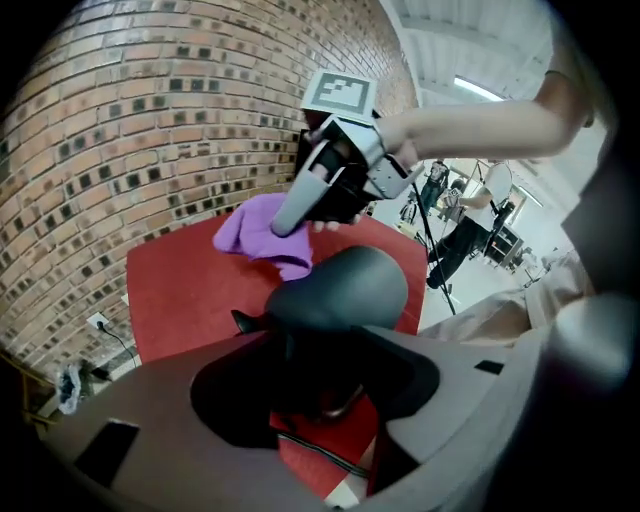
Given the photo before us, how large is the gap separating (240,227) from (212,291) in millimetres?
160

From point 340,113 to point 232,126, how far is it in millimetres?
627

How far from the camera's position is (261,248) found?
0.157 m

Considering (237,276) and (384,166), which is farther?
(237,276)

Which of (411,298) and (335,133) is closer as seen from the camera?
(335,133)

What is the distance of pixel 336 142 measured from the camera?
0.132 m

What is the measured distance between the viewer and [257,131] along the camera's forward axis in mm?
559

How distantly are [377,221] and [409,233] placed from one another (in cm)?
188.1

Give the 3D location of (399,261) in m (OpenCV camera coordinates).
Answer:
(0.259, 0.035, 0.425)

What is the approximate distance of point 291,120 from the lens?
0.646 metres

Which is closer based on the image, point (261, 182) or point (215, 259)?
point (215, 259)

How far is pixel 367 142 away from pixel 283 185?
2.819ft

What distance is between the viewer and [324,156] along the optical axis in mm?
139

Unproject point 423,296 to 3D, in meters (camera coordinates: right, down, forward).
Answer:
(0.279, 0.119, 0.330)

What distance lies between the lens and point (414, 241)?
571mm

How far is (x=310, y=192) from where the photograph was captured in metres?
0.141

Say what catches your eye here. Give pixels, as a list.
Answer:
- kettle [344,290]

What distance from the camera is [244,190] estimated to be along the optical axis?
694 millimetres
